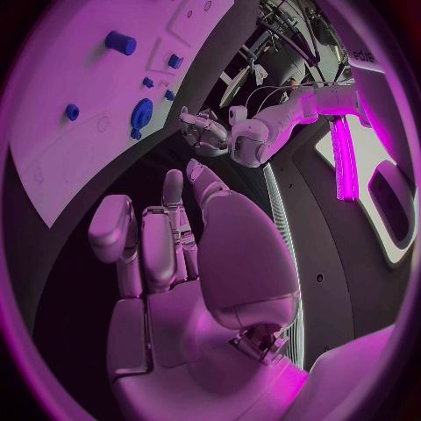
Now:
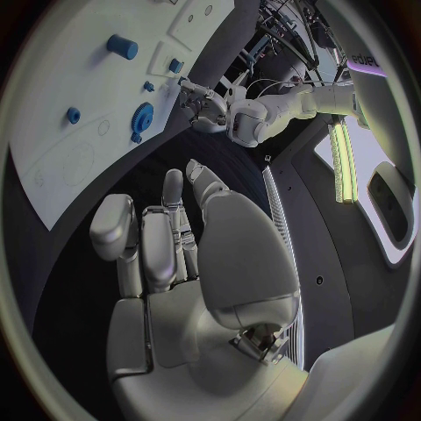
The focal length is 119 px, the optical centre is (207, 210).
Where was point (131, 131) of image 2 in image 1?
[130, 127]
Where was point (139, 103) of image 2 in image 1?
[139, 99]
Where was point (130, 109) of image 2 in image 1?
[129, 105]
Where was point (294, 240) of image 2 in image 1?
[295, 238]
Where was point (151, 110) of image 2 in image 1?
[150, 106]
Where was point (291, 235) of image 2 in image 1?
[292, 233]
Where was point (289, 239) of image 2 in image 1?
[290, 238]
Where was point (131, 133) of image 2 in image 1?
[130, 130]
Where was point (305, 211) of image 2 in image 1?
[306, 209]
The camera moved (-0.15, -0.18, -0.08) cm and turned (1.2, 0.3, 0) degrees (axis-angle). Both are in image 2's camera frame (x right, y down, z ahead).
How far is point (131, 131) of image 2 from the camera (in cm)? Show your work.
In image 1: (130, 127)
Lens distortion: too large to triangulate
Depth ≈ 20.6 cm
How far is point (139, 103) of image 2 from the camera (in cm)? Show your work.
In image 1: (139, 99)
Lens distortion: too large to triangulate
Depth ≈ 17.4 cm
